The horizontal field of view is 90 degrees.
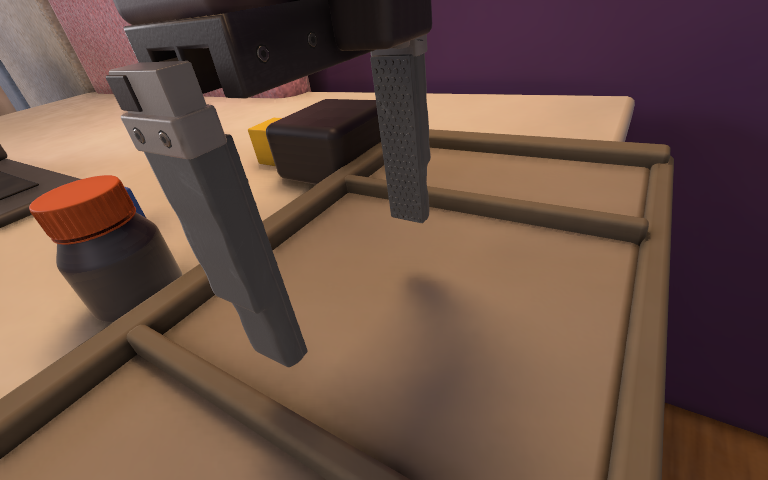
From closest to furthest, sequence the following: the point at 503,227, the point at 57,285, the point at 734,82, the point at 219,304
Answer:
the point at 219,304 → the point at 503,227 → the point at 57,285 → the point at 734,82

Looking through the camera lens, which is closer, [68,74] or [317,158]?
[317,158]

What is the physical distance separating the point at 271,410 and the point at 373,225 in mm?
183

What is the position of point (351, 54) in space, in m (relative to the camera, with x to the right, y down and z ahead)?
(-0.011, -0.065, 0.134)

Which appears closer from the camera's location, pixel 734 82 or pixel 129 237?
pixel 129 237

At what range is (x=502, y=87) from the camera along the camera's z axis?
71.8 cm

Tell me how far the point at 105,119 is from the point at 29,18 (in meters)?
0.753

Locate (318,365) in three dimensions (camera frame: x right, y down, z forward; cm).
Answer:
(-3.6, 7.0, 21.4)

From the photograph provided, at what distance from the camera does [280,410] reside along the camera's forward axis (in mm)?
177

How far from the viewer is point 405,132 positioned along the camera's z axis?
0.213 metres

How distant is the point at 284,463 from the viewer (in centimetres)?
17.1

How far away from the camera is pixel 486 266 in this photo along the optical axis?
26.6cm

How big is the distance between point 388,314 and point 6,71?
227.7cm

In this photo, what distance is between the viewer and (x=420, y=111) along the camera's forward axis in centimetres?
20.7

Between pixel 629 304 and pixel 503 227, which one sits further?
pixel 503 227

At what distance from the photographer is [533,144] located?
15.64 inches

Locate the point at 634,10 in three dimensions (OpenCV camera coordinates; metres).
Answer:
(0.368, -0.337, 0.564)

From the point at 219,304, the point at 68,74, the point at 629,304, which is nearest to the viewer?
the point at 629,304

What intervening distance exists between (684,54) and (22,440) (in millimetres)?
814

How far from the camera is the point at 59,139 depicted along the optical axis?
2.668ft

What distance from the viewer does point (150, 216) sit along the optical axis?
1.439 ft

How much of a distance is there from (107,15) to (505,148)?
3.913 ft

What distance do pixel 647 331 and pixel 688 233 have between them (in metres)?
0.637
